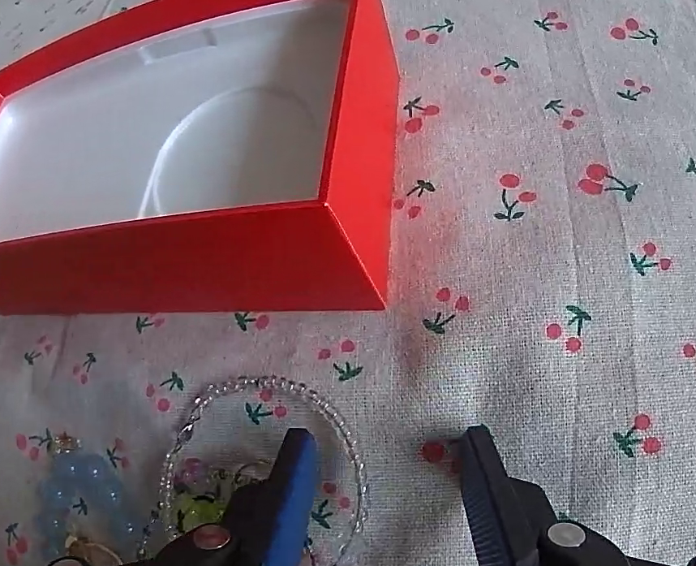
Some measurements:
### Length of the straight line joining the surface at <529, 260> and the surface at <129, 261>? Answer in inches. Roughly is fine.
4 inches.

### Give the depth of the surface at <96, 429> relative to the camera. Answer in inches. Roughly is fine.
6 inches.

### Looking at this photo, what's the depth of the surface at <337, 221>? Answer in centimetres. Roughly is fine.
10 centimetres.

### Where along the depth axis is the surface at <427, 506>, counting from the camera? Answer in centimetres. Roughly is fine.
11 centimetres.

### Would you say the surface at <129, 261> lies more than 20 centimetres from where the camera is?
No.

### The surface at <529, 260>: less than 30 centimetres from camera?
Yes.

